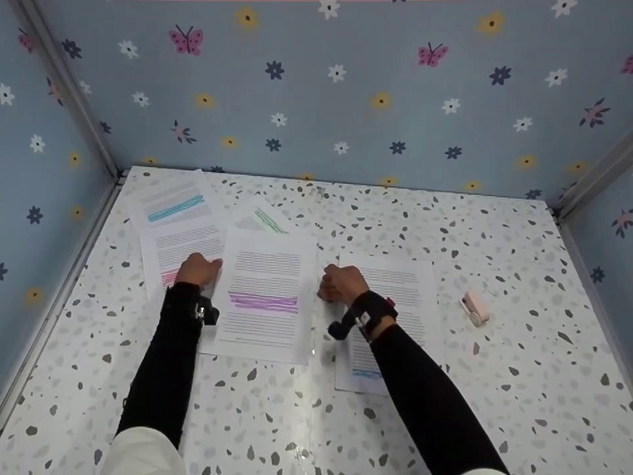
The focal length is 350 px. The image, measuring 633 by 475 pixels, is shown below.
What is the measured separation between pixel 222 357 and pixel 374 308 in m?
0.299

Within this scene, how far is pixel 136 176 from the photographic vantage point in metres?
0.881

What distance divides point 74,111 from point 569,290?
116.5cm

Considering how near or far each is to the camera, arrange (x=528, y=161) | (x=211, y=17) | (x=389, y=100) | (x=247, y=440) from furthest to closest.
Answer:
(x=528, y=161) > (x=389, y=100) > (x=211, y=17) > (x=247, y=440)

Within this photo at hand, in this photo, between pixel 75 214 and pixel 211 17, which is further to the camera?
pixel 75 214

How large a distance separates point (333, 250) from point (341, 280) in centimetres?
18.2

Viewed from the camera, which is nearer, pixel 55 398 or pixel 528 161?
pixel 55 398

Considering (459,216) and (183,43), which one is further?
(459,216)

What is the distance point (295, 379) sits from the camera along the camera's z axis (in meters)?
0.631

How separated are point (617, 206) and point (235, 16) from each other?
912mm

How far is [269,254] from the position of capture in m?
0.776

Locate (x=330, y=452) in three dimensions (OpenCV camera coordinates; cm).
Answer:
(2.2, 35.4, 56.9)

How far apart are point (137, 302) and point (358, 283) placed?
0.445 metres

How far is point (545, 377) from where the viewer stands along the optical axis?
0.685 metres

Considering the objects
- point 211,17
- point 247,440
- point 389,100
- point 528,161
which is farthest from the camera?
point 528,161

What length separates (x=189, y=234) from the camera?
0.790 m

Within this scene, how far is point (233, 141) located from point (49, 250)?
18.64 inches

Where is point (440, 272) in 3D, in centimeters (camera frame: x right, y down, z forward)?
(27.6, 7.9, 79.8)

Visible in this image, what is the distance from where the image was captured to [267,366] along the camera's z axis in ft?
2.099

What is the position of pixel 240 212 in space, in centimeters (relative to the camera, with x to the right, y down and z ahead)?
(-18.7, -6.0, 84.2)

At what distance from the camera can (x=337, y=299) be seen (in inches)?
28.49

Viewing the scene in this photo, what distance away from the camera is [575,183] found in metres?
0.911

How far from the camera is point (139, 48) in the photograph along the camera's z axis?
668mm
